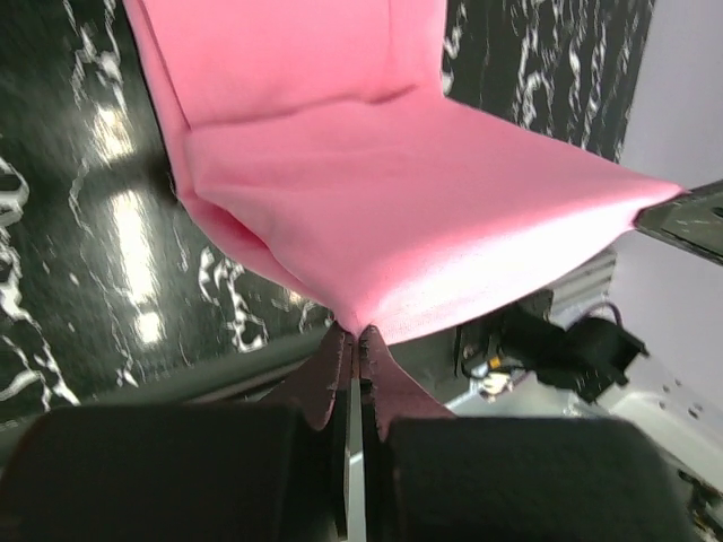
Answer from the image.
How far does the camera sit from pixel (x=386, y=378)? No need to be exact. 0.09 meters.
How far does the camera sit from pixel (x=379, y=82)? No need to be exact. 0.32 meters.
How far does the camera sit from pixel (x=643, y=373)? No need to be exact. 0.45 meters.
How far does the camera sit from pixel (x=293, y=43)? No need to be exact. 0.28 meters.
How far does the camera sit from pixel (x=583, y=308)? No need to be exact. 0.73 meters.
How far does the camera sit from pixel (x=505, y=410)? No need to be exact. 0.65 meters.
